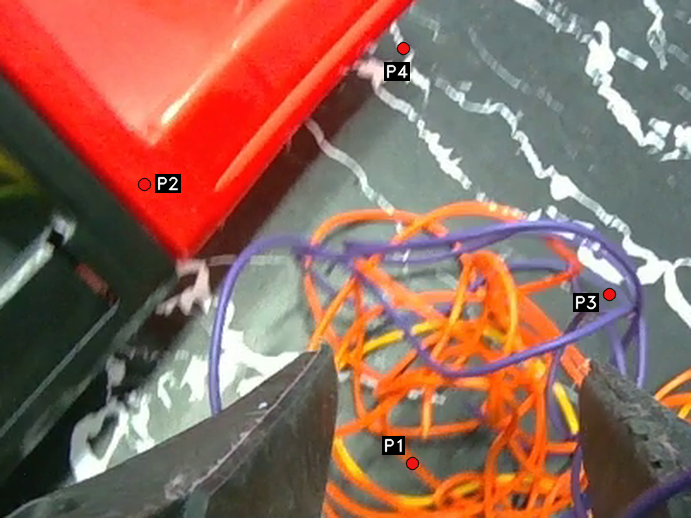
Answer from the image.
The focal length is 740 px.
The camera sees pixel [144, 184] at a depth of 16 centimeters.
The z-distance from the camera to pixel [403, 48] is 24 centimeters.
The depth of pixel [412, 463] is 19 centimeters.
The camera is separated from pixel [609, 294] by 21 centimeters.
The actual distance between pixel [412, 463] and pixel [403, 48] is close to 13 centimeters.
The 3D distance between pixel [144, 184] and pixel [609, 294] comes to 13 centimeters.
